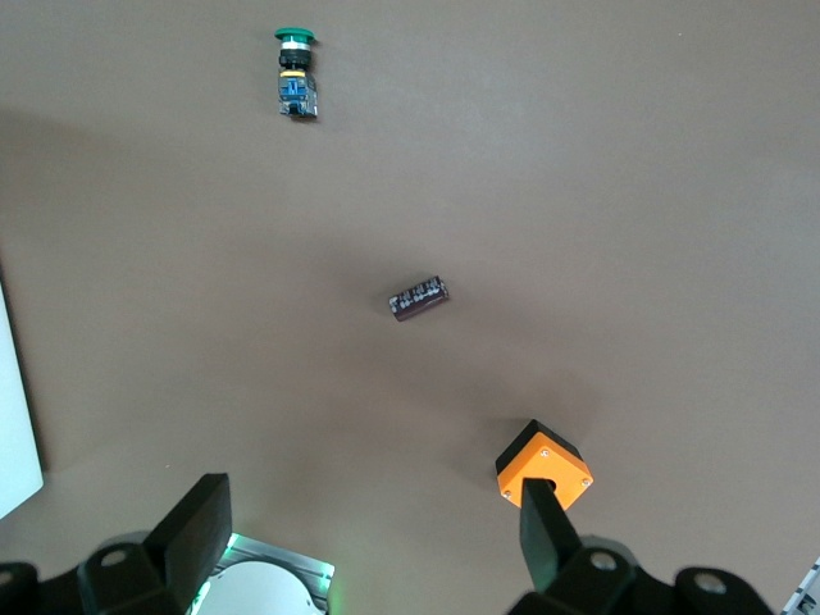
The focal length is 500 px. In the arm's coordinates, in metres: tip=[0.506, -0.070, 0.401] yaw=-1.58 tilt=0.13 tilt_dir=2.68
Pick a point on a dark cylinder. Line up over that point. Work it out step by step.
Dark cylinder: pixel (419, 297)
Going straight down, the gripper lands at: (420, 278)
Offset right in the image ~ -0.001 m
Offset up in the image ~ -0.017 m
Image right, in the arm's axes = (cos(yaw), sin(yaw)) = (cos(-1.58), sin(-1.58)) = (-0.009, -1.000)
Image up, in the arm's axes = (-sin(yaw), cos(yaw)) = (1.000, -0.009)
Move = offset right * image right + offset up * image up = -0.001 * (-0.009, -1.000) + (-0.017) * (1.000, -0.009) = (-0.017, 0.001) m
Target = tip + move = (0.506, -0.070) + (-0.017, 0.001) = (0.489, -0.069) m
Distance to move = sqrt((-0.017)**2 + 0.001**2) = 0.017 m
Lined up already (within 0.02 m)? 0.017 < 0.02, so yes
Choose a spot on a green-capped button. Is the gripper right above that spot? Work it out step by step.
Green-capped button: pixel (295, 77)
Going straight down, the gripper lands at: (420, 278)
Offset right in the image ~ -0.117 m
Offset up in the image ~ 0.205 m
Image right, in the arm's axes = (cos(yaw), sin(yaw)) = (cos(-1.58), sin(-1.58)) = (-0.009, -1.000)
Image up, in the arm's axes = (-sin(yaw), cos(yaw)) = (1.000, -0.009)
Move = offset right * image right + offset up * image up = -0.117 * (-0.009, -1.000) + 0.205 * (1.000, -0.009) = (0.206, 0.115) m
Target = tip + move = (0.506, -0.070) + (0.206, 0.115) = (0.712, 0.045) m
Distance to move = sqrt(0.206**2 + 0.115**2) = 0.236 m
Lined up (within 0.02 m)? 0.236 >= 0.02, so no
